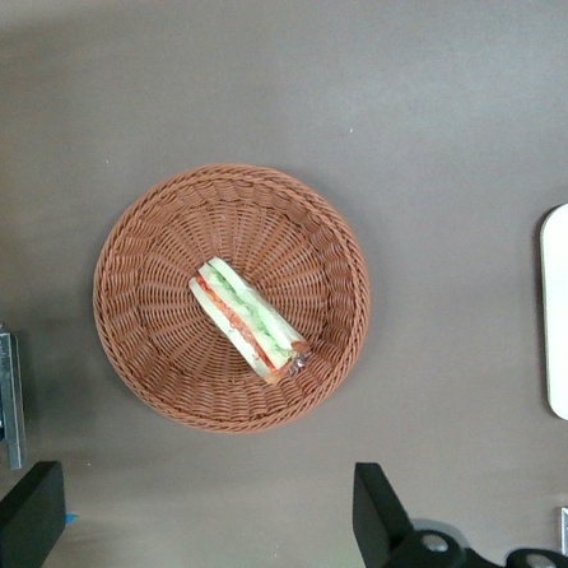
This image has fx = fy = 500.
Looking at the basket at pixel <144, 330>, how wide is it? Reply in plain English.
From the image, the width of the basket at pixel <144, 330> is estimated at 29.1 centimeters.

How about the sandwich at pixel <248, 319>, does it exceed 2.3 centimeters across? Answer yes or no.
yes

